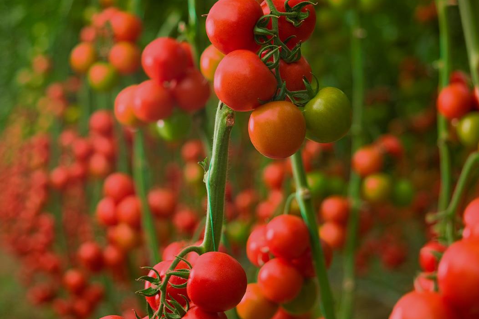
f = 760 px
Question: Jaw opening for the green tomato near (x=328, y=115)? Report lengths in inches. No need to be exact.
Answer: ~2 inches

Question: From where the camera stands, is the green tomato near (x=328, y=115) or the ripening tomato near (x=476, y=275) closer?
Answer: The ripening tomato

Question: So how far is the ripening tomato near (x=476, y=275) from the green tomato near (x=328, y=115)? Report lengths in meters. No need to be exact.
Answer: ~0.23 meters

